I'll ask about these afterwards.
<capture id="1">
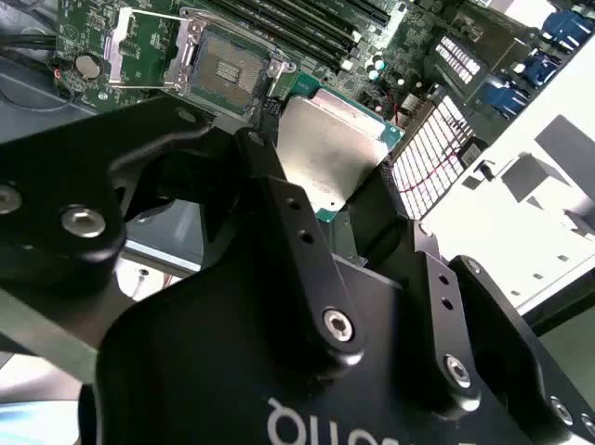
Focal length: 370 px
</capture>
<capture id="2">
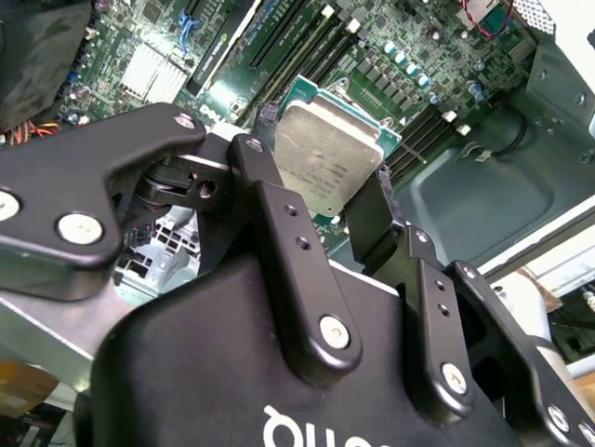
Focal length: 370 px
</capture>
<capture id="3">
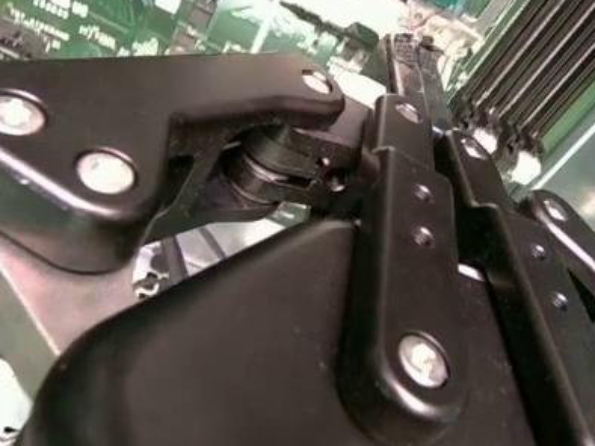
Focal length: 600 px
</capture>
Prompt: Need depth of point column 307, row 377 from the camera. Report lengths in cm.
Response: 6.9

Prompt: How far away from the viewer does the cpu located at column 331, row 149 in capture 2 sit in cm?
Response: 14.2

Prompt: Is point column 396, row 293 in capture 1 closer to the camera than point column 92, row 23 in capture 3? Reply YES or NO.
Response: YES.

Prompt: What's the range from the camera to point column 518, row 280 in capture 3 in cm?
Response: 9.1

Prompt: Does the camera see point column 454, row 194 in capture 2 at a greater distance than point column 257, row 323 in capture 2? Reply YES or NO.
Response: YES.

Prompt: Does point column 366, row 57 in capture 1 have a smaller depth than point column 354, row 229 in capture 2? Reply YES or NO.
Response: NO.

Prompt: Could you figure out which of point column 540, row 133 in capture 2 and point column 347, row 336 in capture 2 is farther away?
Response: point column 540, row 133 in capture 2

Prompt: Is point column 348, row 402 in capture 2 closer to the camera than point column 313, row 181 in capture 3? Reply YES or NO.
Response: YES.

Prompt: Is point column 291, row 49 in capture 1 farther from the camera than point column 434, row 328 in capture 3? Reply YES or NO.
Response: YES.

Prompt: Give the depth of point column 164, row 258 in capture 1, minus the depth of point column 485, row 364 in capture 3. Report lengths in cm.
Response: 17.7

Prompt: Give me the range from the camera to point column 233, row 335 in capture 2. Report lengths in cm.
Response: 6.4

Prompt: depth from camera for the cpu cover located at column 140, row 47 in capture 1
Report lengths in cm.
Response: 31.2

